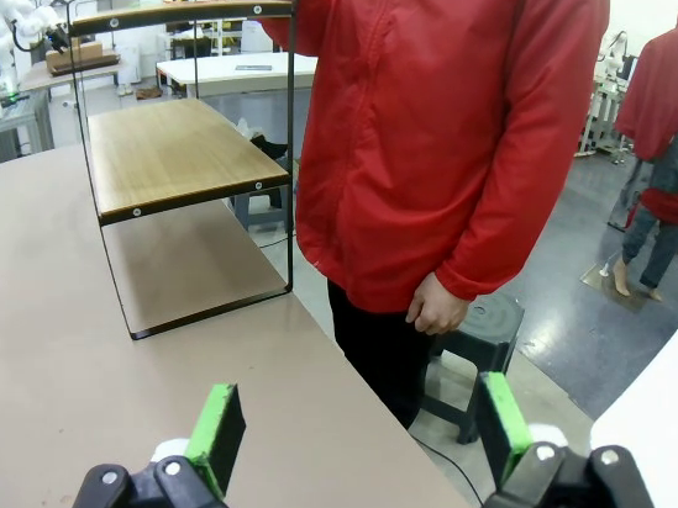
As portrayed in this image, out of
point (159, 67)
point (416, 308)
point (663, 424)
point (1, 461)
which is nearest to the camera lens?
point (1, 461)

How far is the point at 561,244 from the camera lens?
2.54m

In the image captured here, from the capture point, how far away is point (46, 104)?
8.101ft

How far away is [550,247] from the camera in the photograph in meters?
2.50

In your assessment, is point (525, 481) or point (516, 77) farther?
point (516, 77)

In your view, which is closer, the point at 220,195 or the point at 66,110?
the point at 220,195

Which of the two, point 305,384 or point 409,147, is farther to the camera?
point 409,147

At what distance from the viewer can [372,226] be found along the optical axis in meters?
0.58

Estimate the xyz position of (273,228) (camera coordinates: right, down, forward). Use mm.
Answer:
(-352, -137, 2376)

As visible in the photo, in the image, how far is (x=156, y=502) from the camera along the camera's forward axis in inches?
3.42

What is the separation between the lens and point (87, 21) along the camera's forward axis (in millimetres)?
285

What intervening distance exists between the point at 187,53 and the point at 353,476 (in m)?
5.61

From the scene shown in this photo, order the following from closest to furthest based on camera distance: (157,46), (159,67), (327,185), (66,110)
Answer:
(327,185) → (159,67) → (66,110) → (157,46)

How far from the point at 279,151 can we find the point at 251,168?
184.6 cm

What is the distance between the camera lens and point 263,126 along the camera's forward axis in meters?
2.45

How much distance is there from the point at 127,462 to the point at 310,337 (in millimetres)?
244

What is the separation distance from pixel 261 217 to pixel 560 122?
200.9 cm

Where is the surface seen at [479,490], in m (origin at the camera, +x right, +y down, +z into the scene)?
(0.429, 0.719, 1.176)

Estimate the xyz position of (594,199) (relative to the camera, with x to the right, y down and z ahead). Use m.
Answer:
(2.082, -0.456, 3.198)

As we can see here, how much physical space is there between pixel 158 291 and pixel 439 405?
1027mm

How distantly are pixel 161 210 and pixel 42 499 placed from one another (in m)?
0.30

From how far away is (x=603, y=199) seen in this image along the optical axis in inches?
127.64

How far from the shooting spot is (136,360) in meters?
0.44
